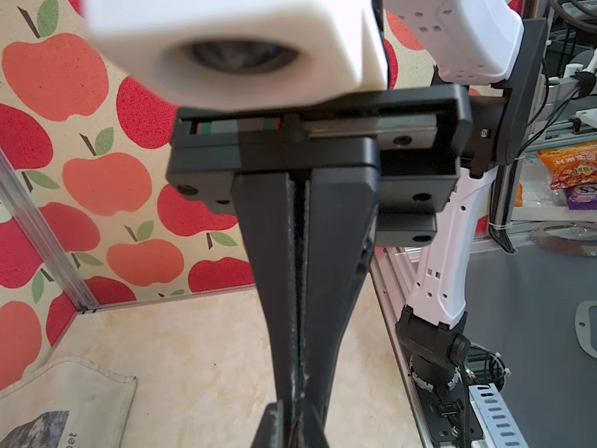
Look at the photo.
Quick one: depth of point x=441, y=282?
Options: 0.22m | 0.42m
0.42m
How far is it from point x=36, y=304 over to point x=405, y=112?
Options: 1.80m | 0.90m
0.90m
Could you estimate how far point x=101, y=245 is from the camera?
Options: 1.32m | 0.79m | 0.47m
0.79m
